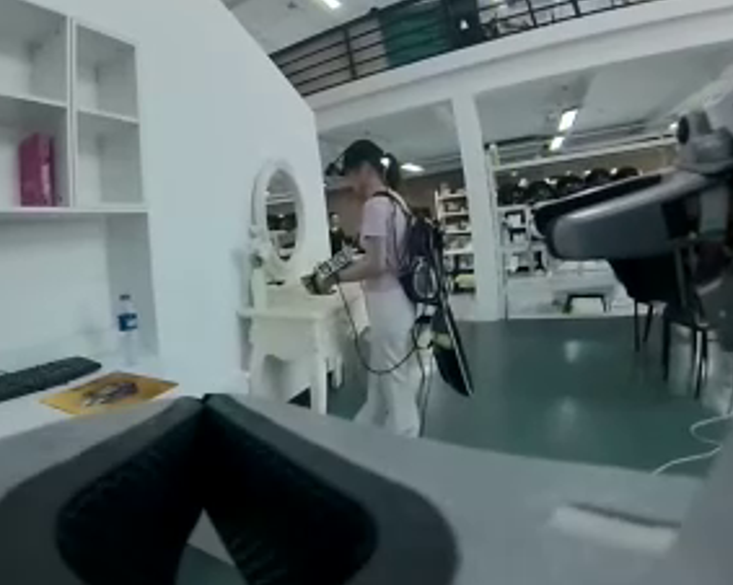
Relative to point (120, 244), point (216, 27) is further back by 0.6 metres.
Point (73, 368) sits 1.0 metres from the camera.
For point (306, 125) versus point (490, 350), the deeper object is point (490, 350).
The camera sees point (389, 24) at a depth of 4.2 metres.
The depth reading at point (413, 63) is 4.1 metres.
